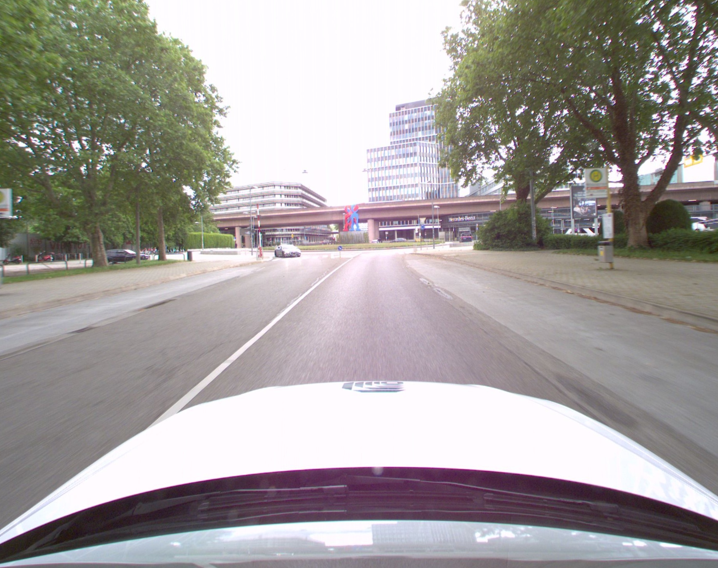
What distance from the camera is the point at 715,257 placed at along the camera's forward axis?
13475mm

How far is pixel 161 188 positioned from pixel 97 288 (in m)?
14.9

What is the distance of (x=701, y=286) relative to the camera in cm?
809

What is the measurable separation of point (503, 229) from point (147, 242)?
59.0 m

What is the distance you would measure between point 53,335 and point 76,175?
20.9 m

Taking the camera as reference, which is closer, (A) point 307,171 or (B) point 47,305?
(B) point 47,305

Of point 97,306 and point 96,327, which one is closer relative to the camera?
point 96,327

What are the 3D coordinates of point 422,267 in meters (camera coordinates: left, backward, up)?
(-3.41, -20.08, 0.94)

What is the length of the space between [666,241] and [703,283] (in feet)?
40.1

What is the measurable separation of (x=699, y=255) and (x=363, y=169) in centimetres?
2151

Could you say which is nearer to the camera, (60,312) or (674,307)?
(674,307)

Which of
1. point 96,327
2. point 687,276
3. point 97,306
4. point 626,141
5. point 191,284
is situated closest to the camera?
point 96,327

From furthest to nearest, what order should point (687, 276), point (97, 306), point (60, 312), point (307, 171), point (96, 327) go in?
1. point (307, 171)
2. point (97, 306)
3. point (60, 312)
4. point (687, 276)
5. point (96, 327)

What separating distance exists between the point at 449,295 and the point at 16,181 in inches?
1100

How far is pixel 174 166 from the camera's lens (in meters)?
26.8

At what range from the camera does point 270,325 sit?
7.08 metres

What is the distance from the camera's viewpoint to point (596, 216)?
40553 millimetres

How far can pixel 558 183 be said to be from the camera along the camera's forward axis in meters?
30.4

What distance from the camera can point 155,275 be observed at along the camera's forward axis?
1926 cm

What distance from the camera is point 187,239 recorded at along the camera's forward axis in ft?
255

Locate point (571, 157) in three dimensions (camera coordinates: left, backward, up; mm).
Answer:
(-13825, -23317, 8143)

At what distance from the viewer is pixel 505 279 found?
512 inches

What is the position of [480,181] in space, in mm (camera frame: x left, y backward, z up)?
(-12444, -37143, 10344)
